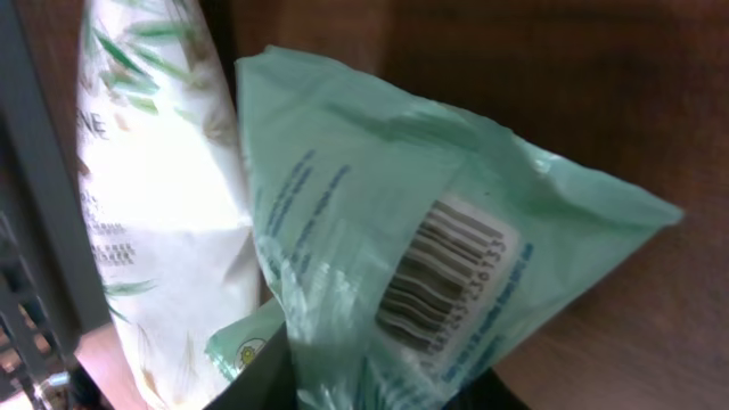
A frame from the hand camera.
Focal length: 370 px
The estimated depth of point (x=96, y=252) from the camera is 5.3 inches.
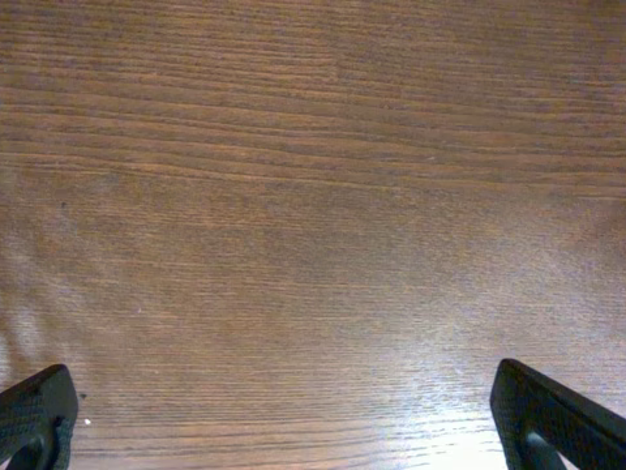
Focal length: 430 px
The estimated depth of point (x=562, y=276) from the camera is 9.5 inches.
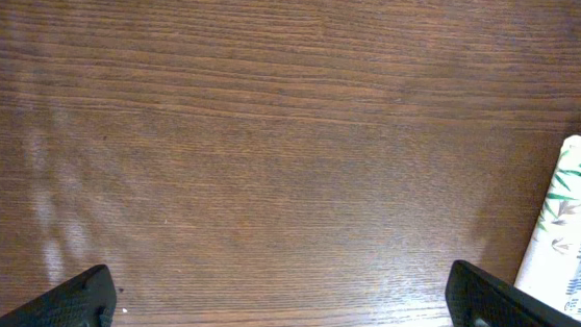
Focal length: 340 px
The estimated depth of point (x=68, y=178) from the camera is 8.4 inches.
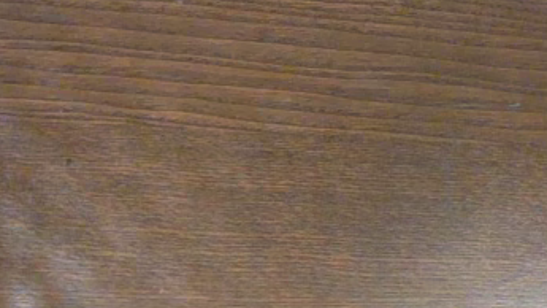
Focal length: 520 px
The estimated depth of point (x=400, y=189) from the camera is 8.5 inches.
